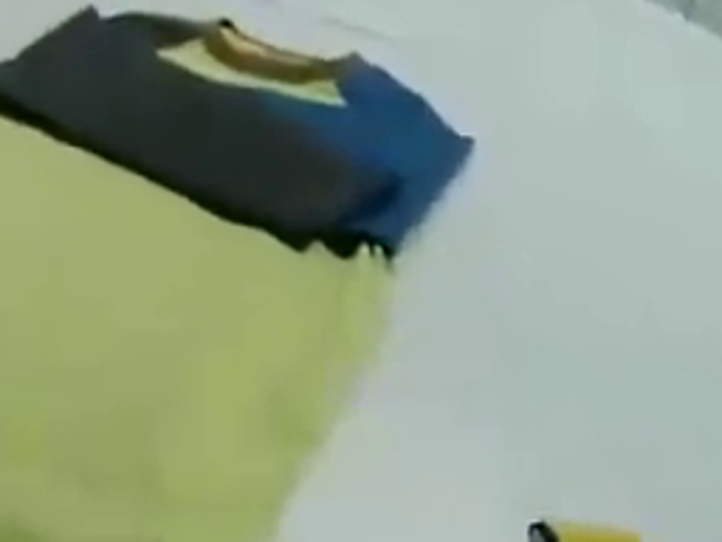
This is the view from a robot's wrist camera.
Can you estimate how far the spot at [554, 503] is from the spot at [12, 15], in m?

0.579 m

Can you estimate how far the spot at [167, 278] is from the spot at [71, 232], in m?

0.062 m

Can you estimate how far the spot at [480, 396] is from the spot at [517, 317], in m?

0.058 m

